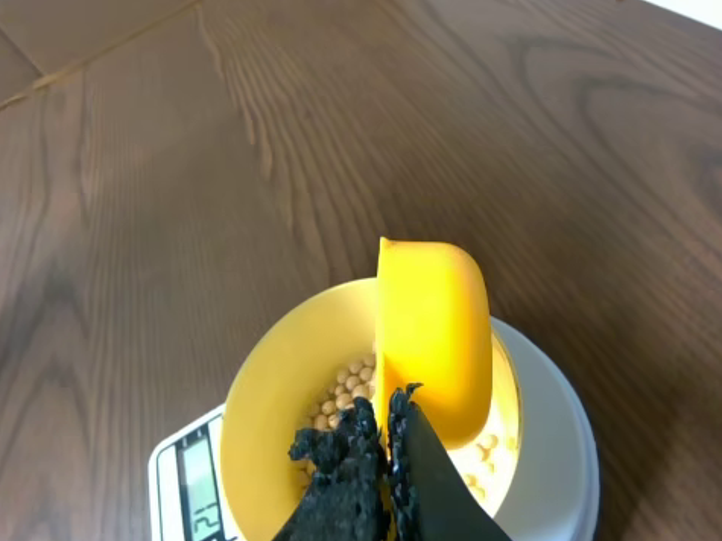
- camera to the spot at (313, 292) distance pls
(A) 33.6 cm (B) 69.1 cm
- A
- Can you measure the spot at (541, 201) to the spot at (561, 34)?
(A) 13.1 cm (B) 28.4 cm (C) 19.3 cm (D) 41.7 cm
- C
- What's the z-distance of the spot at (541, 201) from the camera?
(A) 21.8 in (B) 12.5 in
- B
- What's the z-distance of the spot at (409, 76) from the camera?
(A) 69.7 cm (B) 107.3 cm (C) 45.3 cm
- C
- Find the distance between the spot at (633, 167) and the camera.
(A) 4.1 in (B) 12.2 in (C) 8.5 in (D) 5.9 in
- B
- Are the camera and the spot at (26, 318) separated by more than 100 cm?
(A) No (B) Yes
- A
